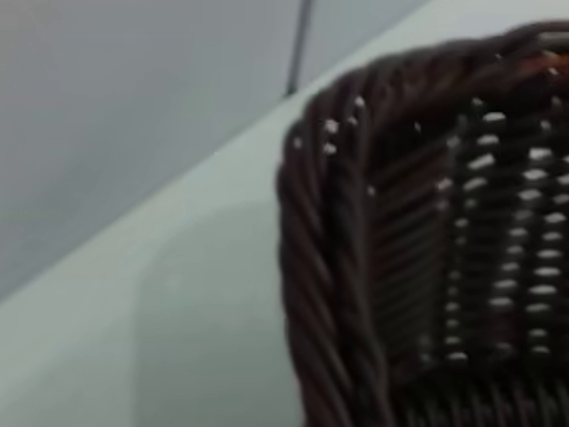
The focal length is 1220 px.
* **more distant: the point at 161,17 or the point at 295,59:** point at 295,59
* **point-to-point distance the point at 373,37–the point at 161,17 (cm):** 12.2
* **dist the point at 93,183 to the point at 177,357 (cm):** 5.7
